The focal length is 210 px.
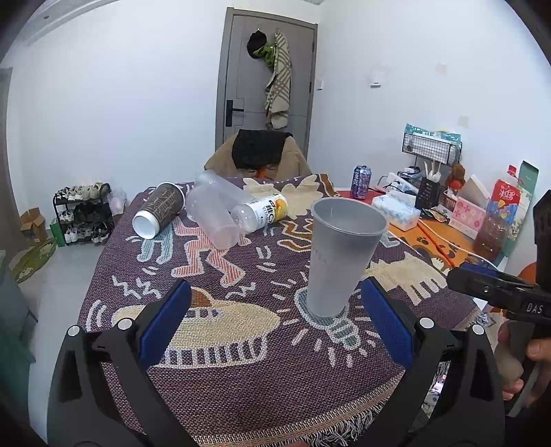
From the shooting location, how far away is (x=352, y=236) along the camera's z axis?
0.600 feet

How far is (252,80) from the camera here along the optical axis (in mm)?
1551

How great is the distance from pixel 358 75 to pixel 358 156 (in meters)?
0.624

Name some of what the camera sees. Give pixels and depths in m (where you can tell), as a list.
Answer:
- clear plastic cup (212,218)
- grey cup (339,256): 0.202 m
- woven cloth (241,389): 0.168 m
- vitamin bottle (260,211): 0.437 m
- brown paper cup (160,211): 0.400 m

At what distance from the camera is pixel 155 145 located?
152.1 cm

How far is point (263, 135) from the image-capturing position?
1129 mm

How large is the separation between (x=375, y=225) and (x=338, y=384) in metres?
0.189

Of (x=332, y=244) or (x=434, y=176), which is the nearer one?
(x=332, y=244)

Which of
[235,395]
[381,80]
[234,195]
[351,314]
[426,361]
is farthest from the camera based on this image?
[381,80]

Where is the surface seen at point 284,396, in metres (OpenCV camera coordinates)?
(0.010, 0.184, 0.163)

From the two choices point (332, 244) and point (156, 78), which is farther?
point (156, 78)

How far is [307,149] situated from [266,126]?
0.492m

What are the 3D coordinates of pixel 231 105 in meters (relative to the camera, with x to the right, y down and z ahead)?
(-0.380, -0.989, 1.604)

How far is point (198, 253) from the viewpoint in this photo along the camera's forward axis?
1.232ft

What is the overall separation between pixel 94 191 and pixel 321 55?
7.681 ft

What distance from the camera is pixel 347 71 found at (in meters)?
1.266

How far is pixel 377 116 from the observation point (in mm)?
1121

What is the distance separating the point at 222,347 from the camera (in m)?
0.214
